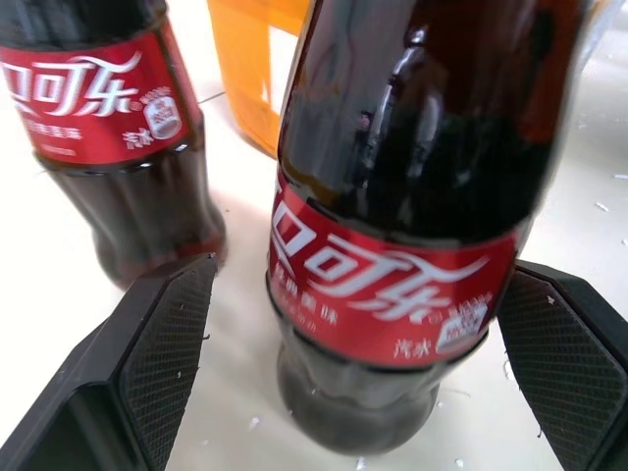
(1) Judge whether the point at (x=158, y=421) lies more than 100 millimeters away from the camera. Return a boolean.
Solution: False
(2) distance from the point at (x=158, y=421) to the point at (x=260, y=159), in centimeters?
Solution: 19.1 centimeters
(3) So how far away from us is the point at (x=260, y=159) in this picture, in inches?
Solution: 9.5 inches
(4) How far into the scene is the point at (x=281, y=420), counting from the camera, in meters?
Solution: 0.136 meters
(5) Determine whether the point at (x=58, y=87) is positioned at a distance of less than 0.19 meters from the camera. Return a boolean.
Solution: True
